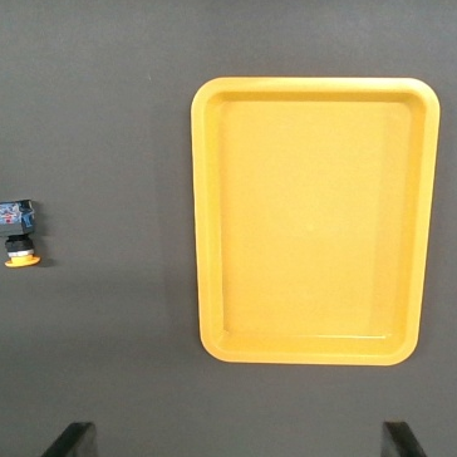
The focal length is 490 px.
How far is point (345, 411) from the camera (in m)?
0.651
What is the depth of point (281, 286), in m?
0.604
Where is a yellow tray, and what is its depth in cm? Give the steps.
Position in the image: (315, 166)
Endpoints: (310, 362), (316, 78)
Apparent span = sqrt((316 - 310)^2 + (362 - 78)^2) = 284 px
True span ≈ 33.3 cm
Depth = focal length * true span / apparent span = 490 * 33.3 / 284 = 57.5 cm
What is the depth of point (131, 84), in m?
0.548
